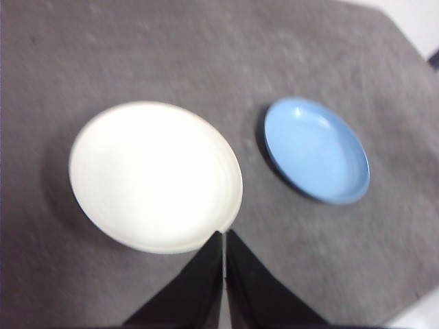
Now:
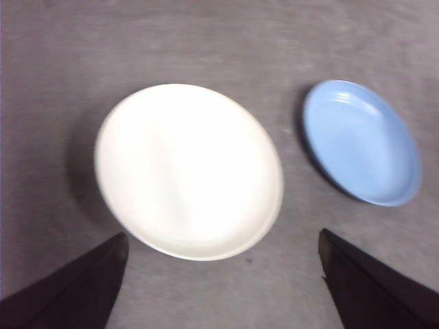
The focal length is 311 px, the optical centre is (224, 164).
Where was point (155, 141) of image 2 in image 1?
[126, 153]
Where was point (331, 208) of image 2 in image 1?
[292, 209]
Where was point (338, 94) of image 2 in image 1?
[295, 112]
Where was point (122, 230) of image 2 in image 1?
[93, 230]
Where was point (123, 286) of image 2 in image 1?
[94, 279]
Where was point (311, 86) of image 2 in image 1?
[270, 104]
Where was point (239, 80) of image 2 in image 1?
[205, 101]
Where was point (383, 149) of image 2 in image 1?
[339, 158]
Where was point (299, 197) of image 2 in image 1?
[262, 200]
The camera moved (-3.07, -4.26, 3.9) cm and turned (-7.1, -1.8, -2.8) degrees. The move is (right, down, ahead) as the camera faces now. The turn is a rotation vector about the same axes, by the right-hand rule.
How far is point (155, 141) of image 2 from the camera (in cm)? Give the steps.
In image 1: (126, 153)
Lens distortion: small
Without the rotation = (126, 153) rotated by (7.1, 1.8, 2.8) degrees = (137, 110)
Shift in y = 110 - 141 = -31 px
Pixels from centre = 110 - 164 = -54 px
Depth = (focal length × move down - pixels from centre × move ahead) / shift = (311 × (-4.26) - (-54) × 3.9) / (-31) = (-1324.86 - (-210.6)) / (-31) = -1114.26 / (-31) = 35.9 cm
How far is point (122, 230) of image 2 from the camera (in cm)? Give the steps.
In image 1: (93, 230)
Lens distortion: small
Without the rotation = (93, 230) rotated by (7.1, 1.8, 2.8) degrees = (104, 184)
Shift in y = 184 - 230 = -46 px
Pixels from centre = 184 - 164 = 20 px
Depth = (focal length × move down - pixels from centre × move ahead) / shift = (311 × (-4.26) - 20 × 3.9) / (-46) = (-1324.86 - 78) / (-46) = -1402.86 / (-46) = 30.5 cm
